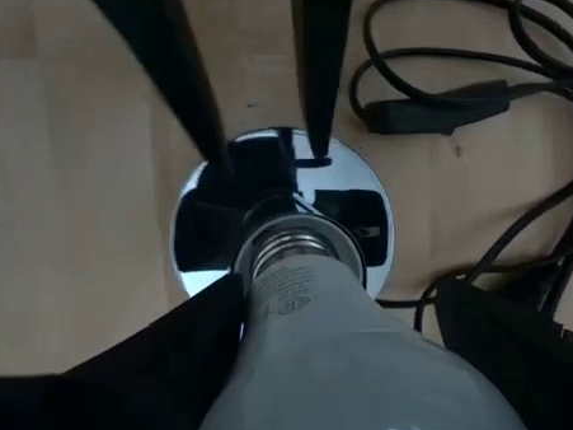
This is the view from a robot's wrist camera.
what is distance of the surface at (470,356) to the camera
I need it in m. Format: JSON -> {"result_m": 0.085}
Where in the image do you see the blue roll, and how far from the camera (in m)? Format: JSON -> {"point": null, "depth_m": null}
The surface at (98,216) vs the surface at (188,339): how much deeper into the scene is the first (m)? Format: JSON -> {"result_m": 0.123}
Give a pixel on the white lightbulb, and its distance along the optical axis in m. Format: JSON -> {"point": [337, 336], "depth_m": 0.067}
